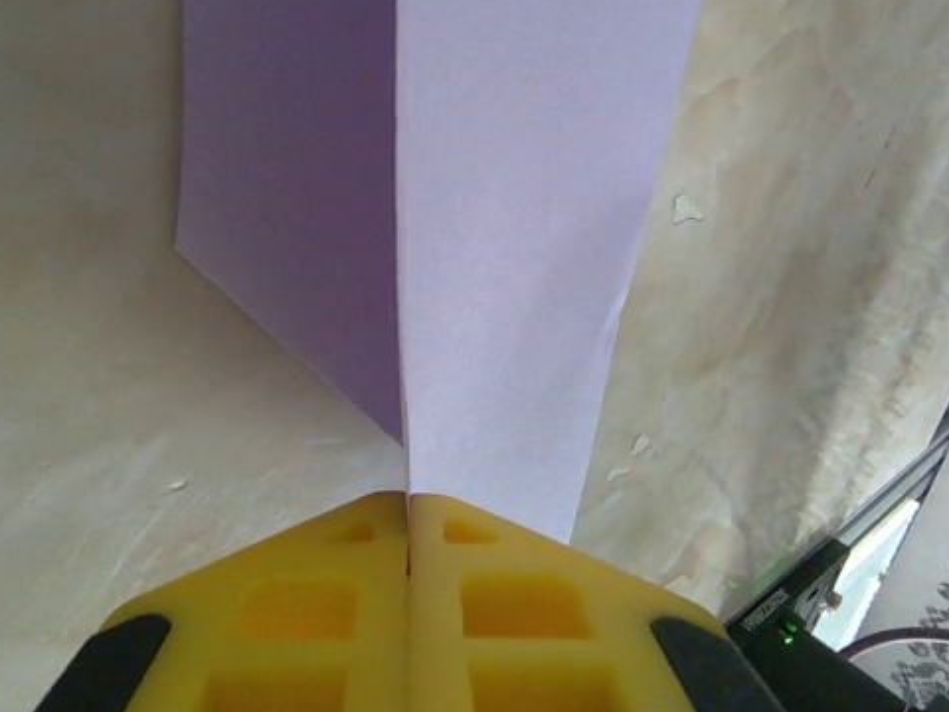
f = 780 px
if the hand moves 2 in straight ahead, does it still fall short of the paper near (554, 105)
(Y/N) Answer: N
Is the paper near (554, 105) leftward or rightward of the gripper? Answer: Pretty sure it's right.
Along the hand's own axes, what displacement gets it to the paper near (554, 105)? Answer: You'd move 0.8 in right, 1.6 in up and 1.6 in forward.
